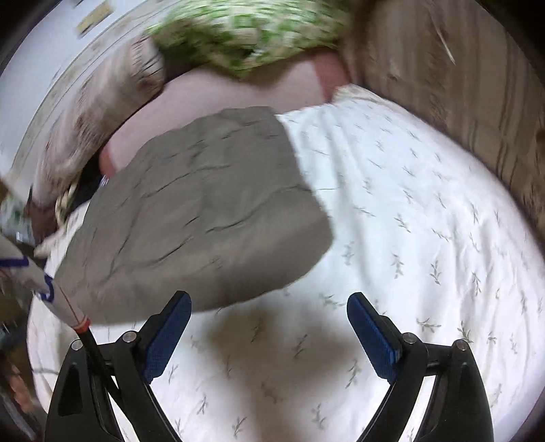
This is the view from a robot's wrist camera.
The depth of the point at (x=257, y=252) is 15 centimeters.
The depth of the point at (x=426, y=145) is 25 centimeters.
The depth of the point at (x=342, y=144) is 30 centimeters.
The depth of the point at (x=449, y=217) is 18 centimeters.
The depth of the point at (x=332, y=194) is 25 centimeters.
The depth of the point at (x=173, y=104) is 43 centimeters.
